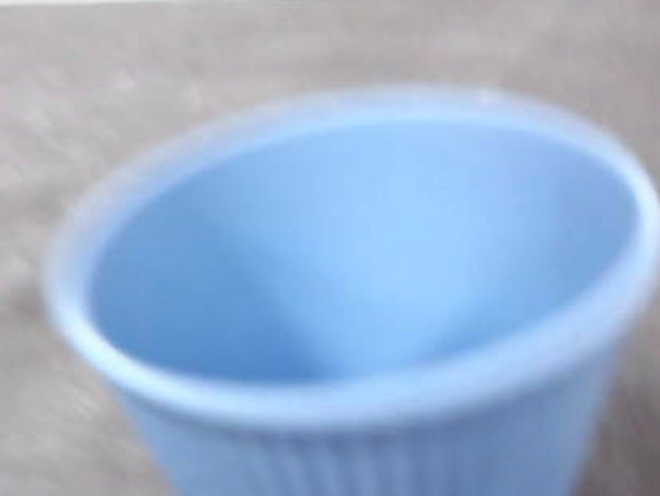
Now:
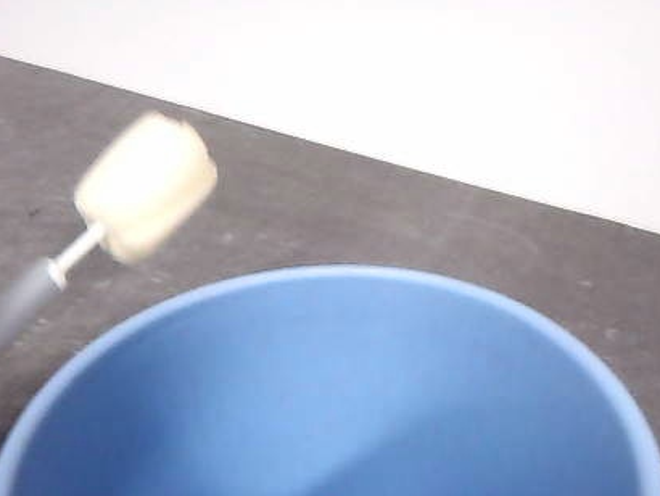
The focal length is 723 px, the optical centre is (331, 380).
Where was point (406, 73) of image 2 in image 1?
out of view
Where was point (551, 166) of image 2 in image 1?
out of view
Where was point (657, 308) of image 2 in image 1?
out of view
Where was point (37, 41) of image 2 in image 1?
out of view
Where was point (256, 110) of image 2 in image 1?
out of view
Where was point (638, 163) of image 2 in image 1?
out of view
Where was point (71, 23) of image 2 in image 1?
out of view
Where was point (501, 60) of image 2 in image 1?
out of view
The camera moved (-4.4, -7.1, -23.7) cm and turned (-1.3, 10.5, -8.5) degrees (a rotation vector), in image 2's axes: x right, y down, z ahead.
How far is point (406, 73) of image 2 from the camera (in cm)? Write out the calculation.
Same point in image 1: out of view, so can't triangulate
Depth ≈ 73.0 cm
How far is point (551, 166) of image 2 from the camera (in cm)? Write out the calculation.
Same point in image 1: out of view, so can't triangulate
Depth ≈ 73.3 cm
